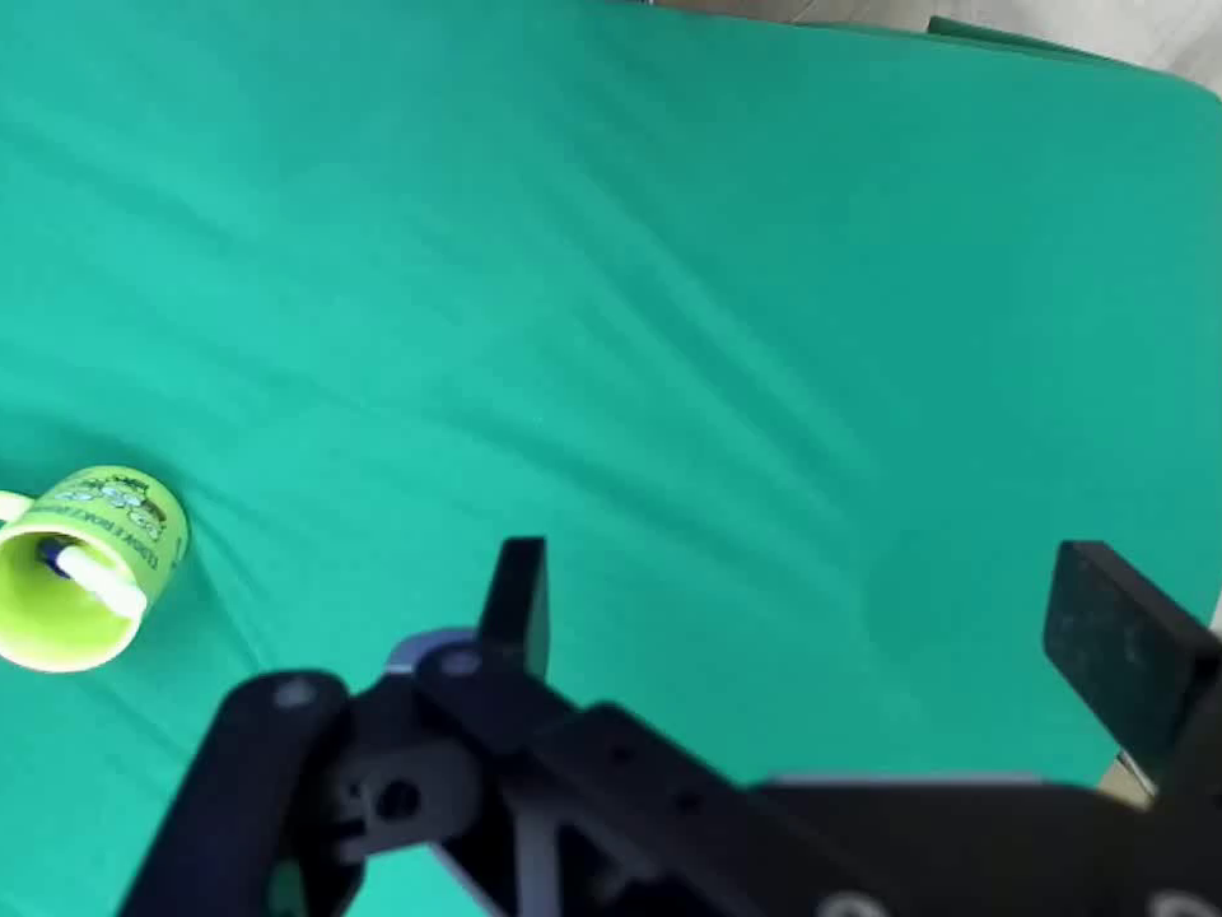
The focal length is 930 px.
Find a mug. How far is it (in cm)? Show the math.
Position in the image: (101, 530)
Endpoints: (45, 493), (80, 670)
Span in the image = √((80 - 45)² + (670 - 493)²) = 180 px
Physical span ≈ 9.8 cm
Distance = focal length × physical span / span in the image = 930 × 9.8 / 180 = 50.6 cm
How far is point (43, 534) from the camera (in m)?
0.551
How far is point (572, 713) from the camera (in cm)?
9.9
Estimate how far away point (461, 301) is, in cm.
57.0
